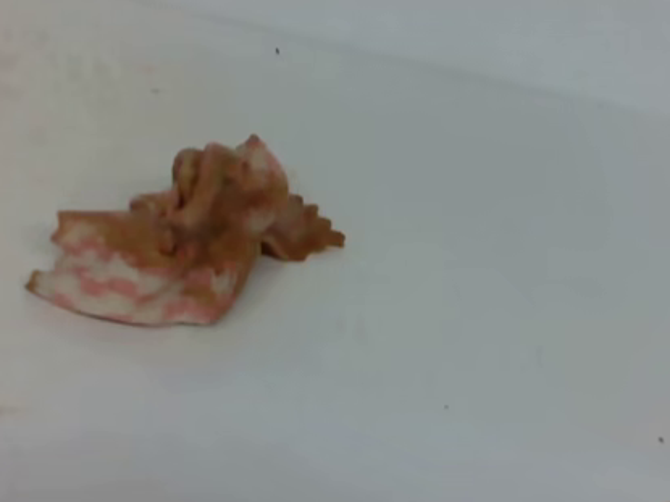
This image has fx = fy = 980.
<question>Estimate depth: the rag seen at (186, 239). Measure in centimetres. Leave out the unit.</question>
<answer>36.0</answer>
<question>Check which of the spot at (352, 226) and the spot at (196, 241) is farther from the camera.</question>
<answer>spot at (352, 226)</answer>
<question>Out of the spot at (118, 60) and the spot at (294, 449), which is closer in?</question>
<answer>spot at (294, 449)</answer>
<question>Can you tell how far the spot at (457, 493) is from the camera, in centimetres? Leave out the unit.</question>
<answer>32.3</answer>
